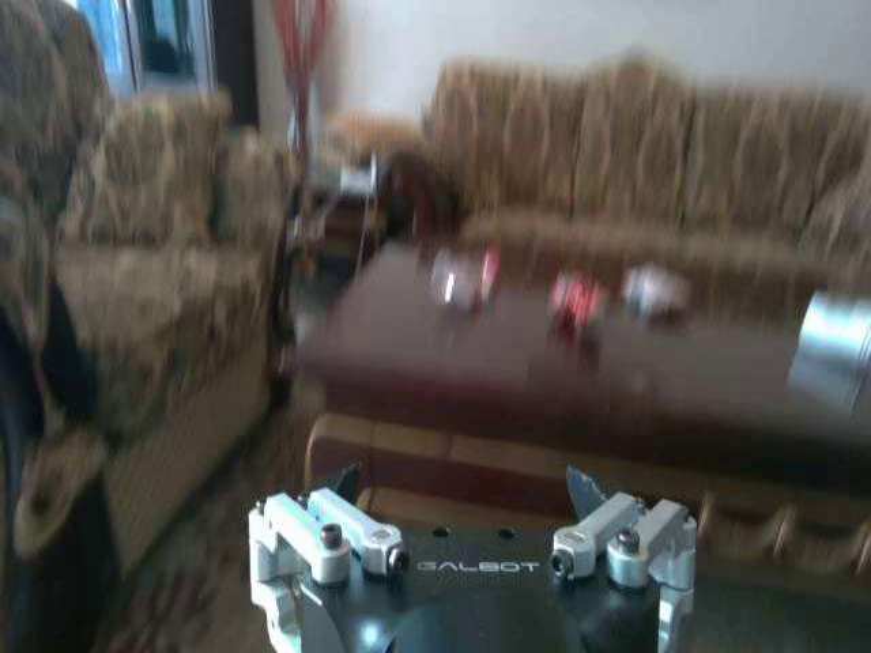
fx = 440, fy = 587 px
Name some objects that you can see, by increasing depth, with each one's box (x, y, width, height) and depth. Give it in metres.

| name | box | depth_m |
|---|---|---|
| red object | [550, 273, 54, 56] | 0.774 |
| patterned cushion | [57, 245, 208, 198] | 0.886 |
| patterned beige armchair | [0, 0, 295, 580] | 1.208 |
| patterned cushion | [60, 94, 170, 151] | 1.219 |
| patterned cushion | [0, 0, 108, 229] | 1.261 |
| patterned cushion | [211, 129, 87, 119] | 1.331 |
| wooden side table | [312, 155, 73, 117] | 1.957 |
| patterned cushion | [686, 90, 182, 152] | 2.072 |
| patterned beige sofa | [425, 54, 446, 270] | 2.089 |
| patterned cushion | [574, 56, 117, 168] | 2.171 |
| patterned cushion | [425, 63, 157, 151] | 2.251 |

